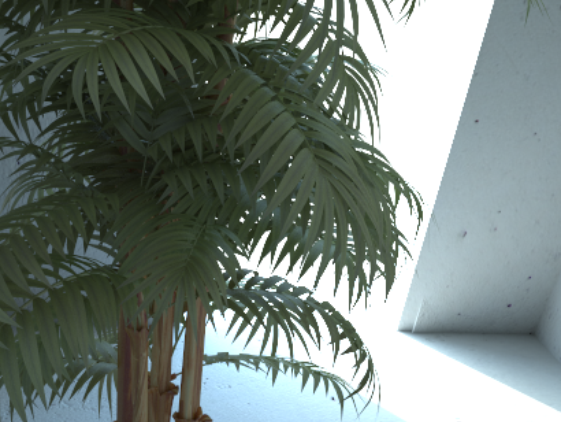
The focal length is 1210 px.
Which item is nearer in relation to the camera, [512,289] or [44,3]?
[44,3]

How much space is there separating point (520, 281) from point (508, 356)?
22 cm

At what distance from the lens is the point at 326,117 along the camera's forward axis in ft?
4.62

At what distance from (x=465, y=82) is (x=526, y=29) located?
23cm

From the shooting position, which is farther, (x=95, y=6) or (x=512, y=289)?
(x=512, y=289)

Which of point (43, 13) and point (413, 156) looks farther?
point (413, 156)

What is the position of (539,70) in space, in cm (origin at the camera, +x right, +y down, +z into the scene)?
(64, -35, 296)

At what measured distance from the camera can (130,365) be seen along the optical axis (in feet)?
5.78

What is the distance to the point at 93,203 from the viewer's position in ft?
5.12

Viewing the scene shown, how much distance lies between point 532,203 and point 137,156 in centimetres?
190

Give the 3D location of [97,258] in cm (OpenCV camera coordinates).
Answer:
(-51, 13, 344)

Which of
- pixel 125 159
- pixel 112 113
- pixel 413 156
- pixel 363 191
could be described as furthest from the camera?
pixel 413 156

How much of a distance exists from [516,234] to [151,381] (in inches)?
74.5

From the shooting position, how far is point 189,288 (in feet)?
4.42

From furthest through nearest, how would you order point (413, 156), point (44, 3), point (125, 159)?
point (413, 156) → point (125, 159) → point (44, 3)

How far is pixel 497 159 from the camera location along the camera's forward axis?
10.5ft

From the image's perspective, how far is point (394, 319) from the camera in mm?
3803

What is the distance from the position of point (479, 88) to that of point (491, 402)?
838 millimetres

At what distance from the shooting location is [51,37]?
127 centimetres

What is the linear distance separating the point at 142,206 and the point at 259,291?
0.22m

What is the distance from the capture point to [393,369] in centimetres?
343

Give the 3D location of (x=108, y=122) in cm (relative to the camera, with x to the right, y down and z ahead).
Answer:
(-22, -11, 157)

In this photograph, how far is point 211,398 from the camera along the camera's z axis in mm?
3142
